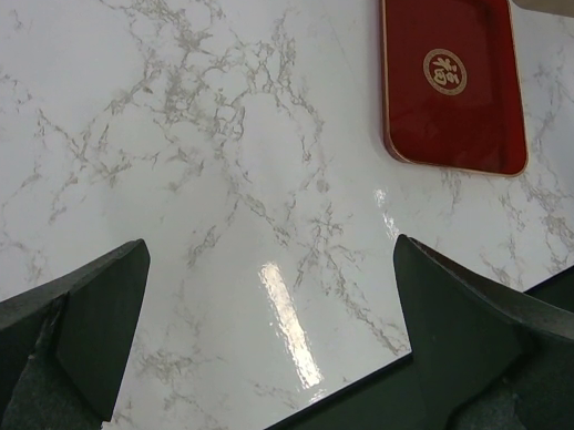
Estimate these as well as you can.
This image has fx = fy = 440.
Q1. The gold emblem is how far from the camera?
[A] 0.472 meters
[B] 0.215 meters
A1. [A] 0.472 meters

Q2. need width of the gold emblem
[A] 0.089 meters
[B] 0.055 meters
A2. [B] 0.055 meters

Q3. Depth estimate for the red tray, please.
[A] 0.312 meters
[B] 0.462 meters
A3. [B] 0.462 meters

